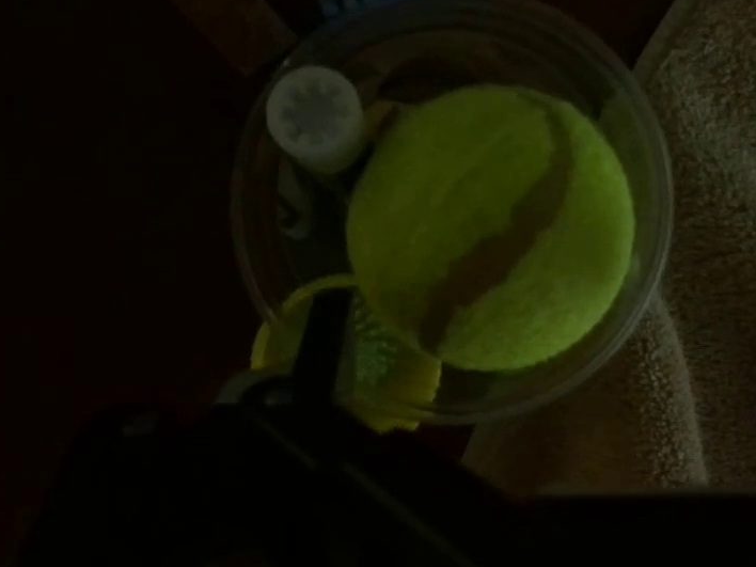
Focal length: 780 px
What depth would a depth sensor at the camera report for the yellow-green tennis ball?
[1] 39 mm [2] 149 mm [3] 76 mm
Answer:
2
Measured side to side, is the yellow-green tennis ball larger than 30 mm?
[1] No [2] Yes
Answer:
2
